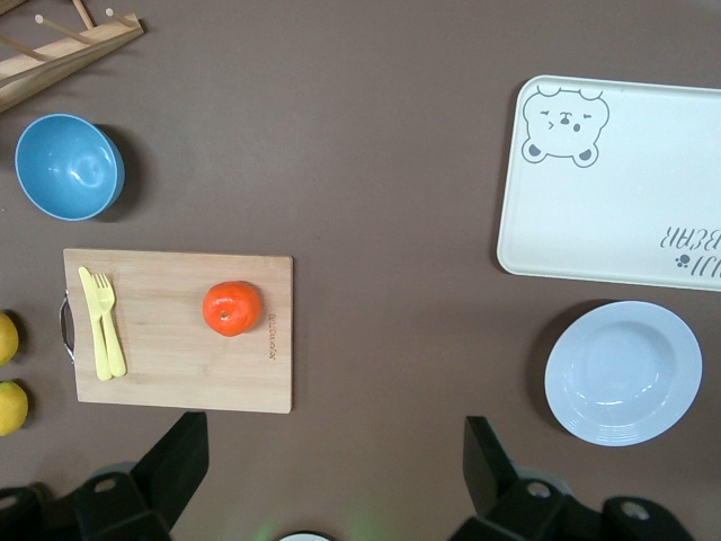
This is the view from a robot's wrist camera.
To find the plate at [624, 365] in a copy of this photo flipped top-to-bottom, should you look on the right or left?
right
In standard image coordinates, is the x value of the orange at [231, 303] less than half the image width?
yes
